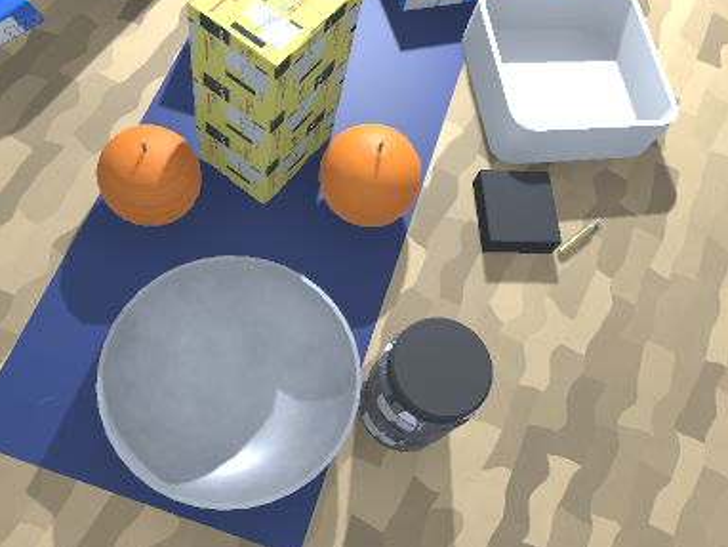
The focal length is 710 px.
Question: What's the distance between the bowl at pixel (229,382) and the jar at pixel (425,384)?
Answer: 0.151 m.

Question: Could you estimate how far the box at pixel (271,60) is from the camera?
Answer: 0.396 m.

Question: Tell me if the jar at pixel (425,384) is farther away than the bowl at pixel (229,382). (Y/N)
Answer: N.

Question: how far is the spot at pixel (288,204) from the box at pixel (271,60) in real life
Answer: 0.164 m.

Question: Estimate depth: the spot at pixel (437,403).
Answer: 0.395 m.

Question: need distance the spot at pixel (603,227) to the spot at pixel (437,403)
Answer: 0.273 m.

